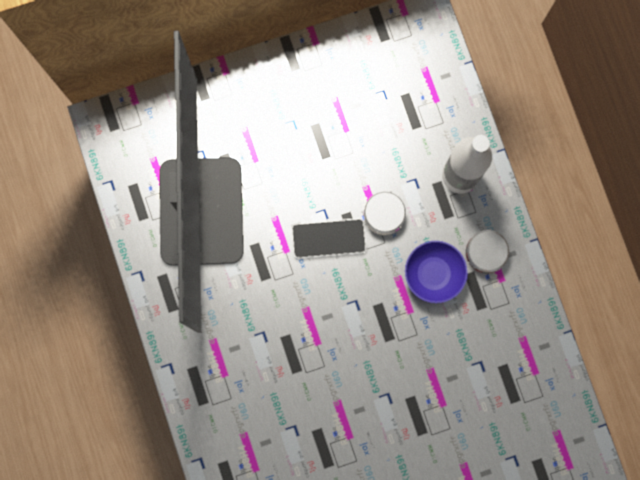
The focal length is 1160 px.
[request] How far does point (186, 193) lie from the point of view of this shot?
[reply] 2.05 m
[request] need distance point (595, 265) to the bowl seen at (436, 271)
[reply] 0.81 m
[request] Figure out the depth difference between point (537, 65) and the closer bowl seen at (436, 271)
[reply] 0.73 m
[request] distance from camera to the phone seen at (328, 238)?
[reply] 2.36 m
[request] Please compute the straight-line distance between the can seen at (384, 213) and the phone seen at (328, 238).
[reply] 0.12 m
